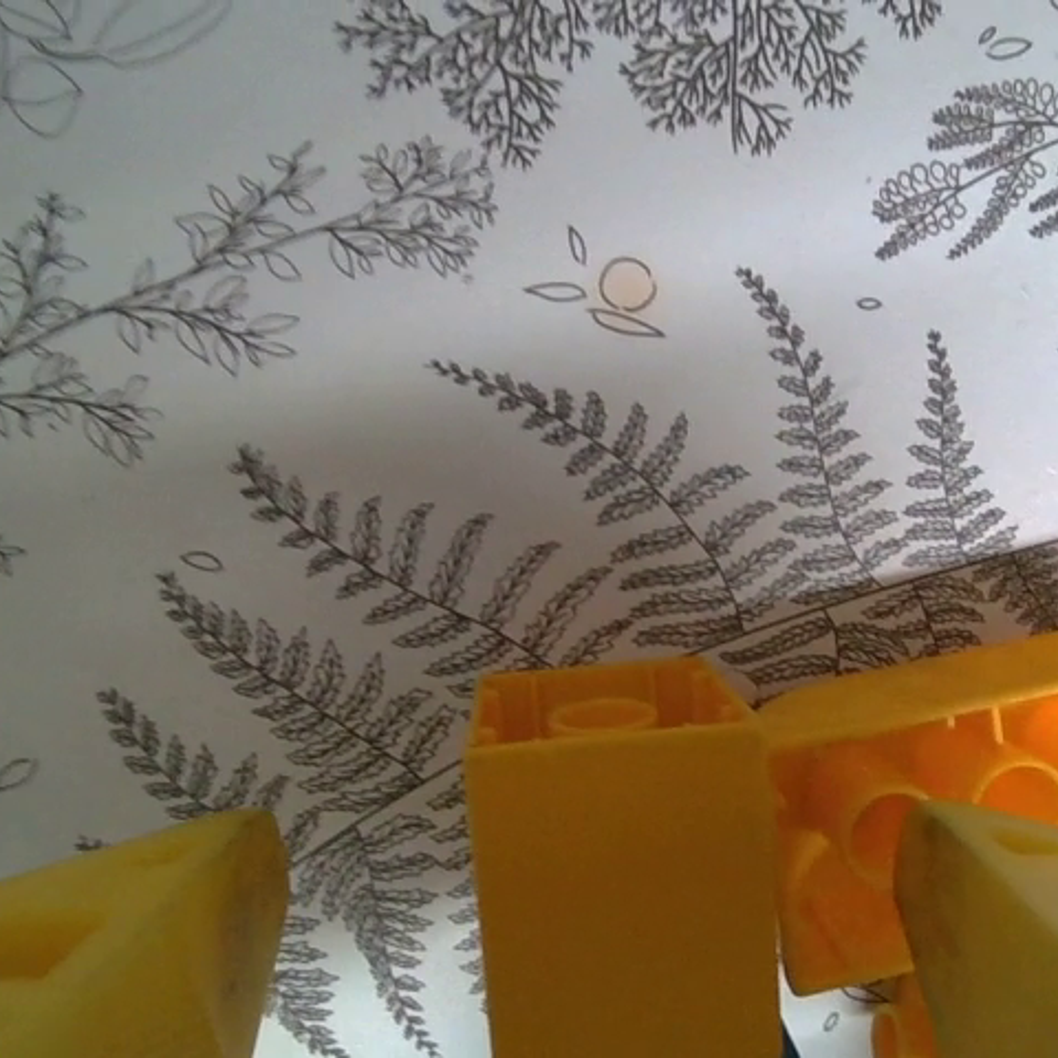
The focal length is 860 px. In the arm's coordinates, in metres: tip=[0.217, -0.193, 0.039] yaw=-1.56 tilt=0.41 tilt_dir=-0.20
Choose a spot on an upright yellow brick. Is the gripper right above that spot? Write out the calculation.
Upright yellow brick: at (622, 838)
Where the gripper would land: (590, 844)
Gap right in the image ≈ 0.002 m
Gap up in the image ≈ 0.004 m
Image right, in the arm's axes = (cos(yaw), sin(yaw)) = (cos(-1.56), sin(-1.56)) = (0.011, -1.000)
Image up, in the arm's axes = (-sin(yaw), cos(yaw)) = (1.000, 0.011)
Move = gap right × image right + gap up × image up = 0.002 × (0.011, -1.000) + 0.004 × (1.000, 0.011) = (0.004, -0.002) m
Goal = tip + move = (0.217, -0.193) + (0.004, -0.002) = (0.221, -0.195) m
Length of the move = √(0.004² + (-0.002)²) = 0.004 m
Lined up (within 0.02 m)? 0.004 < 0.02, so yes
